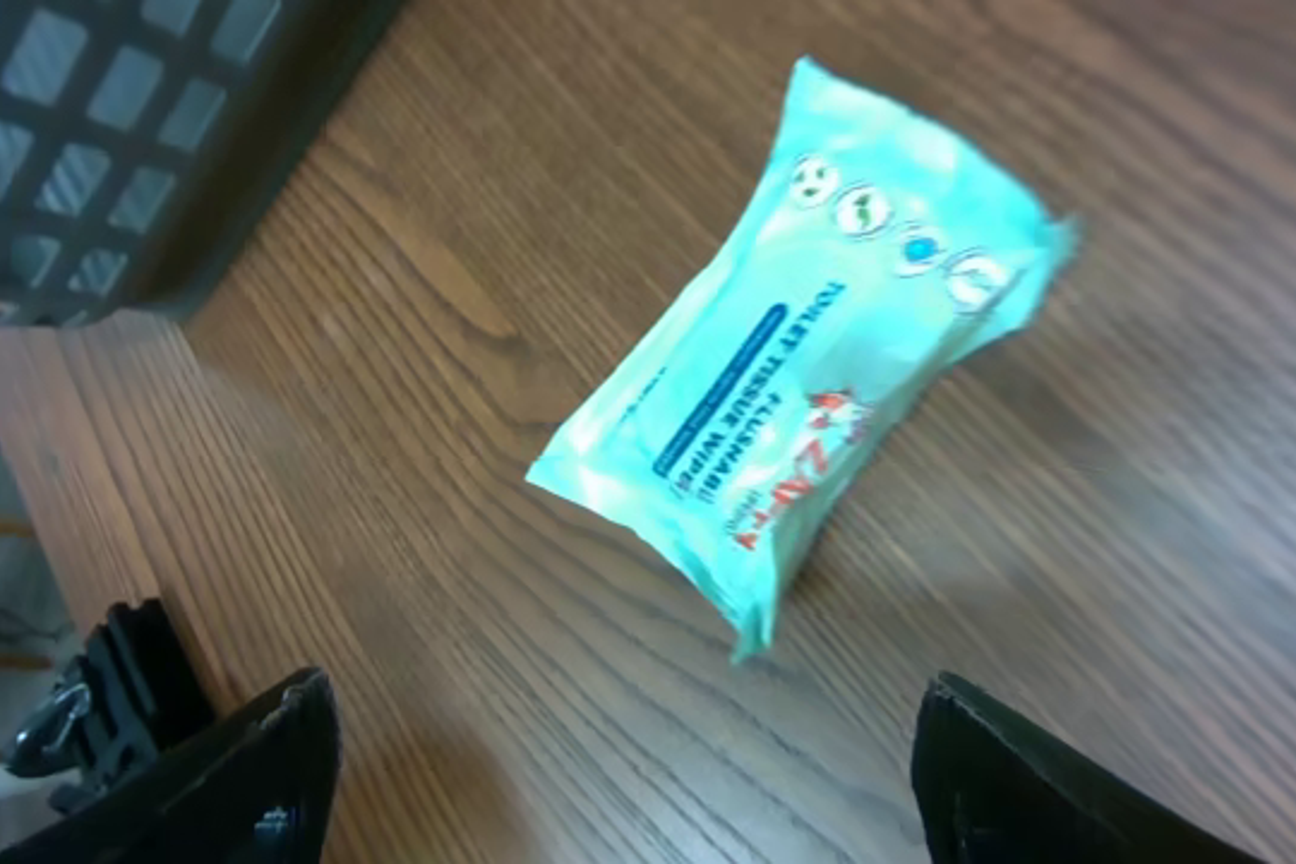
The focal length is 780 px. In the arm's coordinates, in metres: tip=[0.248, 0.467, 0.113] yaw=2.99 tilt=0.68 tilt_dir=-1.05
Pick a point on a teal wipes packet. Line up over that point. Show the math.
Teal wipes packet: at (889, 260)
Spot straight below the gripper: (831, 599)
Offset right in the picture ≈ 0.020 m
Offset up in the picture ≈ 0.078 m
Picture right, in the arm's axes = (cos(yaw), sin(yaw)) = (cos(2.99), sin(2.99)) = (-0.989, 0.151)
Picture up, in the arm's axes = (-sin(yaw), cos(yaw)) = (-0.151, -0.989)
Move = offset right × picture right + offset up × picture up = 0.020 × (-0.989, 0.151) + 0.078 × (-0.151, -0.989) = (-0.032, -0.074) m
New position = tip + move = (0.248, 0.467) + (-0.032, -0.074) = (0.216, 0.393) m
Distance to move = √((-0.032)² + (-0.074)²) = 0.081 m
Lined up to begin with (within 0.02 m)? 0.081 ≥ 0.02, so no
